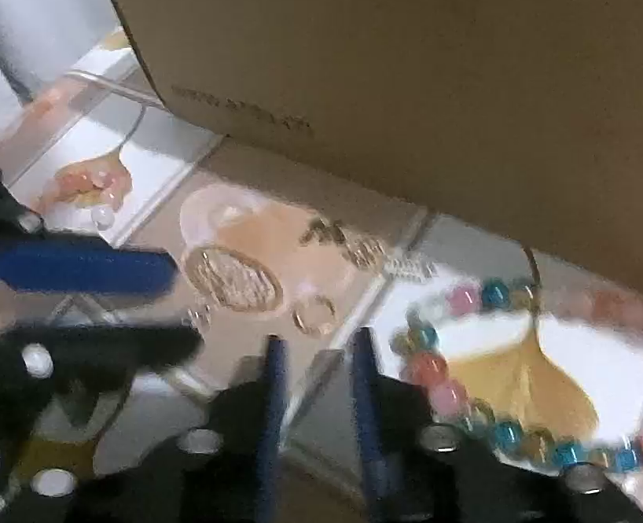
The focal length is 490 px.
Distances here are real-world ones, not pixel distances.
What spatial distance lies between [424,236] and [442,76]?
6.2cm

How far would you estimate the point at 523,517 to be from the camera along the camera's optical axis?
0.067 meters

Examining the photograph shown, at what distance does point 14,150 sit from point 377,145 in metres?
0.219

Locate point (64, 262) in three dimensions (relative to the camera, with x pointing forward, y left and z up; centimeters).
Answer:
(12.8, 7.6, -0.1)

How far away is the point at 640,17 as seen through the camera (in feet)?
0.236

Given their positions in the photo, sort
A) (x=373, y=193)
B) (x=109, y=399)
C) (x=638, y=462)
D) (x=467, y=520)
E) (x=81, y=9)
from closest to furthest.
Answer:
1. (x=467, y=520)
2. (x=638, y=462)
3. (x=109, y=399)
4. (x=373, y=193)
5. (x=81, y=9)

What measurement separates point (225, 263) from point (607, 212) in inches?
5.05

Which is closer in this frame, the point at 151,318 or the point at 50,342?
the point at 50,342

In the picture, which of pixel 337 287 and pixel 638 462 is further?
pixel 337 287

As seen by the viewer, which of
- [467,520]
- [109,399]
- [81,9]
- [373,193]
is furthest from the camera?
[81,9]

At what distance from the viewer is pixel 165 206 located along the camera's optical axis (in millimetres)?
193

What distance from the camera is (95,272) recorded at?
0.136 meters

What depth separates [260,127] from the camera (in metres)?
0.189

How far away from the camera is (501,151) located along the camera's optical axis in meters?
0.127

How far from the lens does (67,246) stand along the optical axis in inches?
5.06

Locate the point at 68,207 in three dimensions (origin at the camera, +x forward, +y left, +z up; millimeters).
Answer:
(204, 119, 24)

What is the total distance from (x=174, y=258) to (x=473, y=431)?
121mm

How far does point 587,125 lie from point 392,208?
0.272ft

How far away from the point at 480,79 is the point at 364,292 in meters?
0.077

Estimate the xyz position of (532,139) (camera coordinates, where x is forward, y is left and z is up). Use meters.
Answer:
(0.117, -0.056, 0.032)

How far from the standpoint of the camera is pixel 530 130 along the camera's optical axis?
0.377 feet

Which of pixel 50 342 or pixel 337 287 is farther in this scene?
pixel 337 287

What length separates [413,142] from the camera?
0.482 ft
